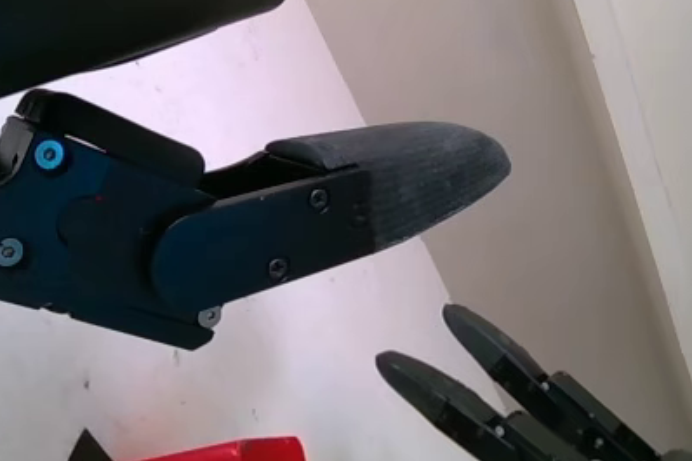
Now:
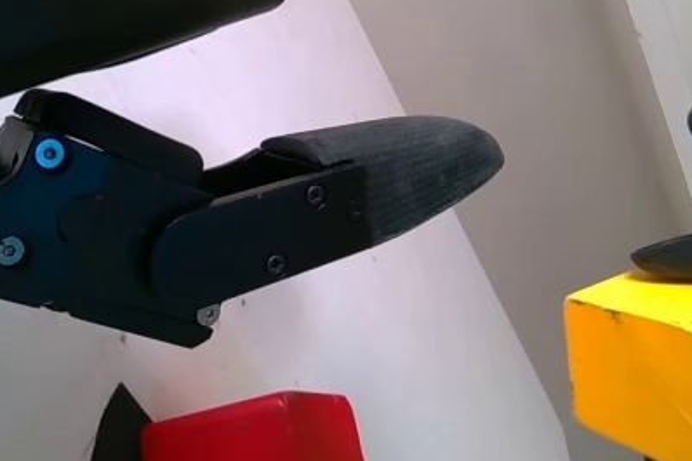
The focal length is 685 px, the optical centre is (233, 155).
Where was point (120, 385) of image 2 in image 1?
[84, 431]
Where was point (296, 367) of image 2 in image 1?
[256, 398]
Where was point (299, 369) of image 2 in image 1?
[260, 400]
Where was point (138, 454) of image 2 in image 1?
out of view
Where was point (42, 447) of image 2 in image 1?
out of view
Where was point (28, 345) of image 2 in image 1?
out of view
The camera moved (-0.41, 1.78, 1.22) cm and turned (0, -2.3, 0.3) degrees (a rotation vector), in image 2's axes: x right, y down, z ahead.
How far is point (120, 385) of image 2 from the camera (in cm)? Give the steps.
Same point in image 1: (84, 431)
Lens distortion: small
With the camera's turn undone = (84, 431) rotated by (0, 2.3, -0.3) degrees = (114, 430)
Parallax in y = 430 − 385 = 45 px
Pixels from centre = 430 − 155 = 275 px
Depth = (focal length × move down − pixels from centre × move ahead) / parallax = (685 × 1.78 − 275 × 1.22) / 45 = (1219.3 − 335.5) / 45 = 883.8 / 45 = 19.6 cm
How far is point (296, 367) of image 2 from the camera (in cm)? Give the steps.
Same point in image 1: (256, 398)
Lens distortion: small
With the camera's turn undone = (256, 398) rotated by (0, 2.3, -0.3) degrees = (285, 398)
Parallax in y = 398 − 367 = 31 px
Pixels from centre = 398 − 155 = 243 px
Depth = (focal length × move down − pixels from centre × move ahead) / parallax = (685 × 1.78 − 243 × 1.22) / 31 = (1219.3 − 296.46) / 31 = 922.84 / 31 = 29.8 cm
